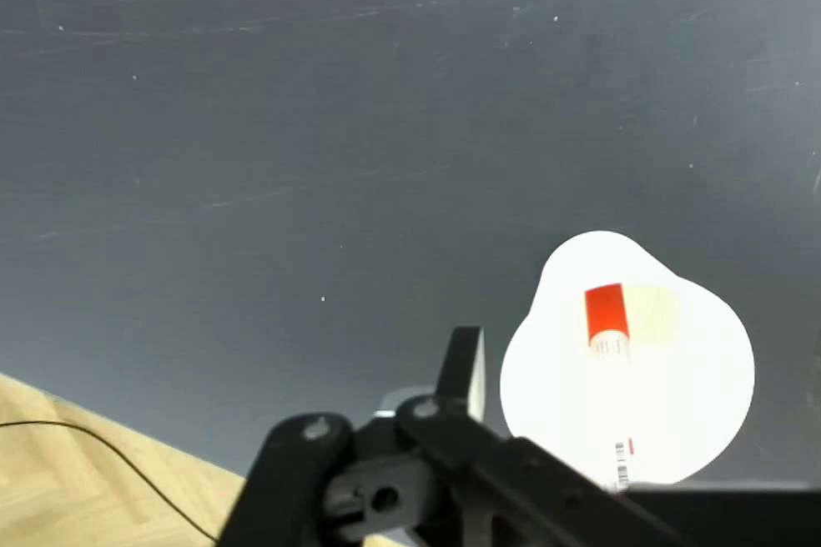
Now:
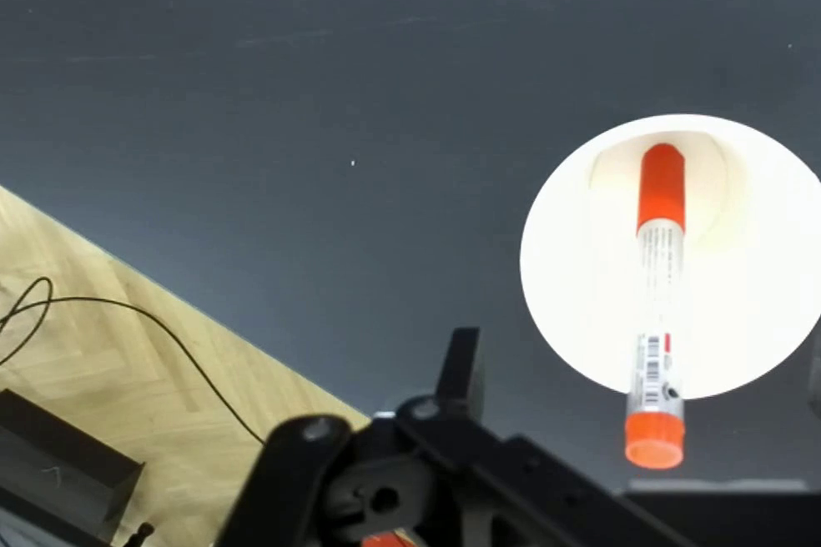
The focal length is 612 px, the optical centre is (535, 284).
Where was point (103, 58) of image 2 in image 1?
[70, 232]
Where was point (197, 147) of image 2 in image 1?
[170, 301]
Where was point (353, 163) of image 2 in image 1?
[322, 298]
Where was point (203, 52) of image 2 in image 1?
[171, 217]
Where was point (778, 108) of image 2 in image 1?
[689, 215]
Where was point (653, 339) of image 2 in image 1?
[619, 445]
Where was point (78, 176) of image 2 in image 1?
[48, 340]
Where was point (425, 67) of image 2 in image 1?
[382, 211]
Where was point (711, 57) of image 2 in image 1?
[628, 181]
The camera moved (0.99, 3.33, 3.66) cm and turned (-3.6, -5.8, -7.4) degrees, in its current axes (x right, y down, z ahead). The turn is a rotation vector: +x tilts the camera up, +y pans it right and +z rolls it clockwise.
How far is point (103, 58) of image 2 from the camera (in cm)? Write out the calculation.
Same point in image 1: (70, 232)
Lens distortion: small
Without the rotation = (70, 232) rotated by (3.6, 5.8, 7.4) degrees = (169, 145)
Shift in y = 145 − 58 = 87 px
Pixels from centre = 145 − 284 = -139 px
Depth = (focal length × move down − pixels from centre × move ahead) ÷ shift = (612 × 3.33 − (-139) × 3.66) ÷ 87 = (2037.96 − (-508.74)) ÷ 87 = 2546.7 ÷ 87 = 29.3 cm
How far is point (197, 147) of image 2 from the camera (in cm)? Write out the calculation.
Same point in image 1: (170, 301)
Lens distortion: small
Without the rotation = (170, 301) rotated by (3.6, 5.8, 7.4) degrees = (252, 222)
Shift in y = 222 − 147 = 75 px
Pixels from centre = 222 − 284 = -62 px
Depth = (focal length × move down − pixels from centre × move ahead) ÷ shift = (612 × 3.33 − (-62) × 3.66) ÷ 75 = (2037.96 − (-226.92)) ÷ 75 = 2264.88 ÷ 75 = 30.2 cm
